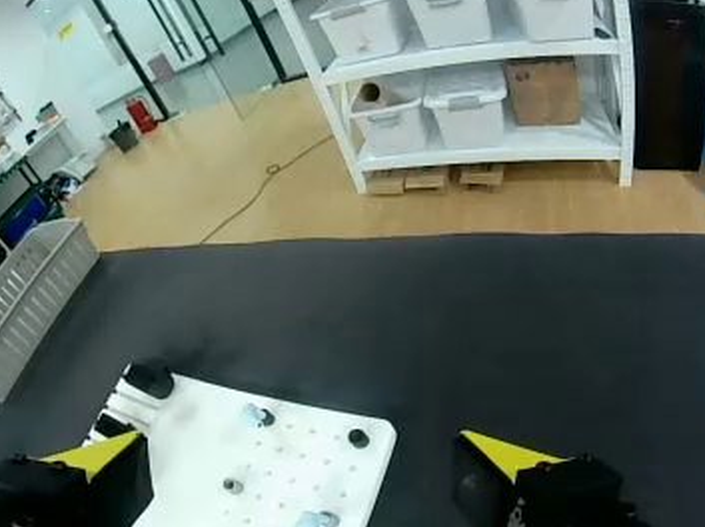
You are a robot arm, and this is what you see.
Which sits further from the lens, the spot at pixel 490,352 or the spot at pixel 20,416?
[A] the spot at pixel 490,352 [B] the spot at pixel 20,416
B

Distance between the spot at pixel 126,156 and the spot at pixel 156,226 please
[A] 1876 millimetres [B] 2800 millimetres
A

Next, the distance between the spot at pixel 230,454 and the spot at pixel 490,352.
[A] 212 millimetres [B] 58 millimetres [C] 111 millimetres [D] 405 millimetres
A

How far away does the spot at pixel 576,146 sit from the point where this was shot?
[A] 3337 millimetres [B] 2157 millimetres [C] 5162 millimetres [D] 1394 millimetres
D

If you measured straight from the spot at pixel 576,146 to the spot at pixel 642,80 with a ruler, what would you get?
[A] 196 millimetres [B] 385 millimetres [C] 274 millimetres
B

